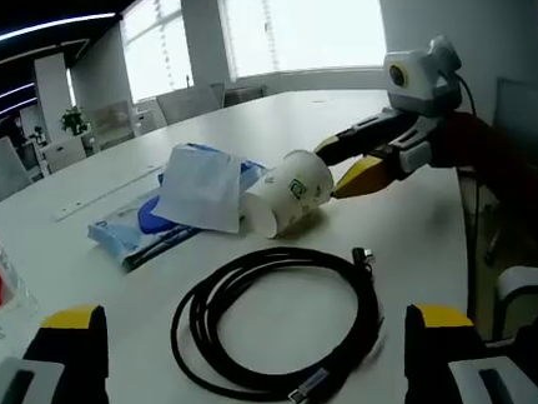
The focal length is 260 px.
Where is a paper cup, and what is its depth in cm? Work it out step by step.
Pixel: (293, 188)
Endpoints: (248, 218), (325, 165)
Span in the image = sqrt((325 - 248)**2 + (218 - 165)**2) = 93 px
True span ~ 9.6 cm
Depth = focal length * true span / span in the image = 260 * 9.6 / 93 = 26.8 cm
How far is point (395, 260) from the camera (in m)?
0.202
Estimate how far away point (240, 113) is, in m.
1.157
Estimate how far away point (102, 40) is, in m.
4.207
